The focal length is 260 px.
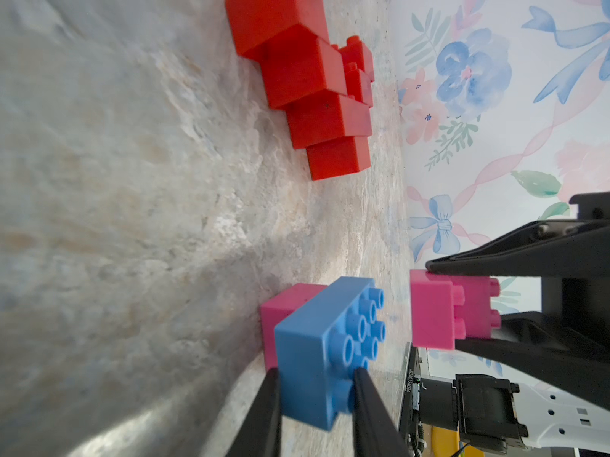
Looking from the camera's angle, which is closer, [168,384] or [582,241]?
[168,384]

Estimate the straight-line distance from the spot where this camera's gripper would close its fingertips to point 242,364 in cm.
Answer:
3.0

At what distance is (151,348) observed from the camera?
7.2cm

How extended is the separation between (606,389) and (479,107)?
1.859 ft

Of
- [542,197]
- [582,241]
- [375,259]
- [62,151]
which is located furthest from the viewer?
[542,197]

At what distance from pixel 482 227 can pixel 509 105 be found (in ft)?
0.78

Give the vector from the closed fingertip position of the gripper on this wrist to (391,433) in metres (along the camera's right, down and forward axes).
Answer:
(0.017, -0.004, -0.032)

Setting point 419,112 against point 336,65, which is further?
point 419,112

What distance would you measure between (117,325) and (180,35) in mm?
86

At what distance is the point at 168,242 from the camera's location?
7.9cm

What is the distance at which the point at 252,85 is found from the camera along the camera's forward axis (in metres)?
0.12

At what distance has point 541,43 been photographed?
0.46m

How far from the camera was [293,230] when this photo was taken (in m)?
0.14

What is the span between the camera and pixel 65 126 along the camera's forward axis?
0.06m

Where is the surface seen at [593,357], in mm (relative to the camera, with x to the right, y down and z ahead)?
(129, 54, 107)

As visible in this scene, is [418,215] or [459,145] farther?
[418,215]

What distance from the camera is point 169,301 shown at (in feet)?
0.26

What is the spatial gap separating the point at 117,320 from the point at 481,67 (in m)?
0.68

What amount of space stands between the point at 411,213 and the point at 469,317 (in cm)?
52.6

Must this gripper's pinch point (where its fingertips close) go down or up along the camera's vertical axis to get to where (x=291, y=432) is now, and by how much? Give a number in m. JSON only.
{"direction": "down", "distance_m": 0.042}

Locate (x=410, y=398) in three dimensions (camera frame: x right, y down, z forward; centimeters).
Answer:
(15.7, 23.5, 36.7)

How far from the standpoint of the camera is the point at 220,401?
0.09 m

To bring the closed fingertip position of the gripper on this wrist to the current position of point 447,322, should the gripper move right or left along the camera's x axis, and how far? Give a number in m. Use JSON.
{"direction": "right", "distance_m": 0.062}

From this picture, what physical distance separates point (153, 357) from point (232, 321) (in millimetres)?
29

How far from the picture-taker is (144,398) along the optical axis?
7.0 cm

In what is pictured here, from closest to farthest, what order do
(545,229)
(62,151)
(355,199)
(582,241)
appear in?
(62,151) → (582,241) → (545,229) → (355,199)

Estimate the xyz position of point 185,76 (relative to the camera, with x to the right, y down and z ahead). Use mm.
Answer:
(-40, -48, 89)
